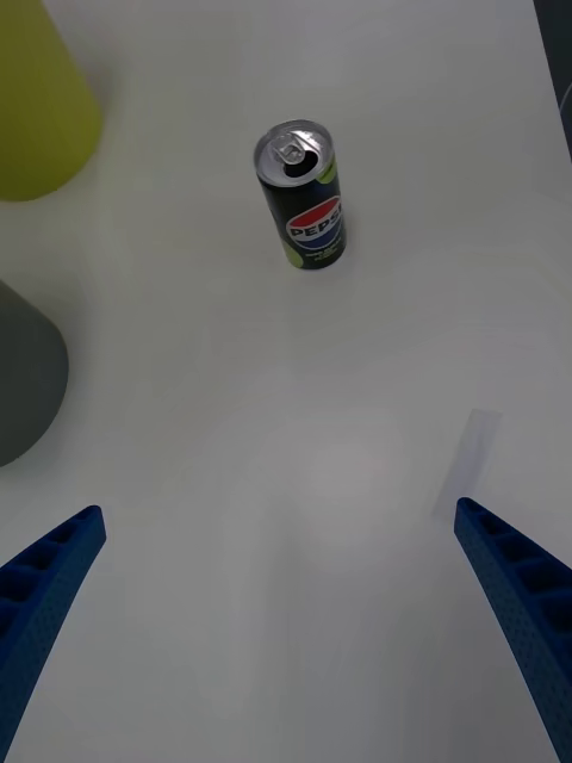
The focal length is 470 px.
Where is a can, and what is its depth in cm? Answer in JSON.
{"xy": [303, 198], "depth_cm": 30.1}
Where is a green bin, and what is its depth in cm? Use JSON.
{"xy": [36, 103], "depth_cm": 40.7}
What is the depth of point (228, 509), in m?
0.342
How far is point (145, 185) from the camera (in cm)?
45.2
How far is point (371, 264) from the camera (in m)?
0.376
